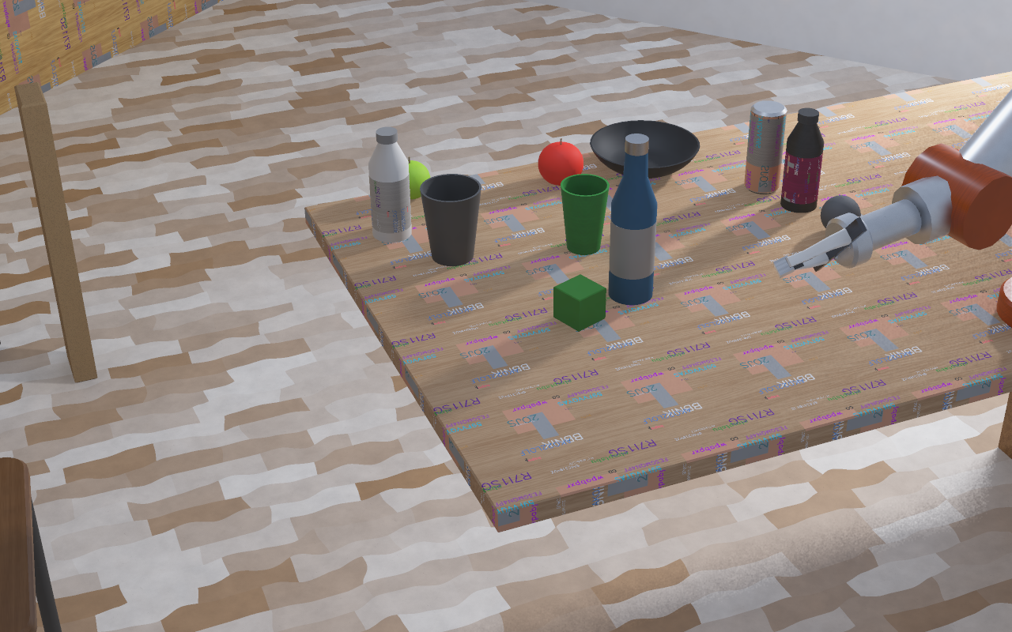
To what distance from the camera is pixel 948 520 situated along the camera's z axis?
117.96 inches

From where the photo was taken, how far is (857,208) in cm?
213.8

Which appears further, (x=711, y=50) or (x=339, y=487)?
(x=711, y=50)

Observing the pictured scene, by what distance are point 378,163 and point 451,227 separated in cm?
14.4

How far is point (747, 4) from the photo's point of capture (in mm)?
5054

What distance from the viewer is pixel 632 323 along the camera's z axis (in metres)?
1.970

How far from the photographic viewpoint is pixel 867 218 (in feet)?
5.498

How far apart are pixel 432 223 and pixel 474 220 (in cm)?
5.9

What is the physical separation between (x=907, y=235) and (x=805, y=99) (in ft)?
10.216

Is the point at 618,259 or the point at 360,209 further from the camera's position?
the point at 360,209

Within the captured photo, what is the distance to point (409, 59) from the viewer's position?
16.433ft

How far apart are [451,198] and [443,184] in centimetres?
2.4

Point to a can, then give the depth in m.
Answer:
(765, 147), 2.227 m

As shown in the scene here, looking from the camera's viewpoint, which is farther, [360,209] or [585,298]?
[360,209]

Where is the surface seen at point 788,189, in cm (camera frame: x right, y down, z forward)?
(41.6, -18.7, 221.2)

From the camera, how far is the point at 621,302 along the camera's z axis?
6.592 feet

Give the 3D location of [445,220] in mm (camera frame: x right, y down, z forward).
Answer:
(-83, -131, 2049)

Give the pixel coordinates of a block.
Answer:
(579,302)

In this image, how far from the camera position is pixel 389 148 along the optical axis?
2.093 metres
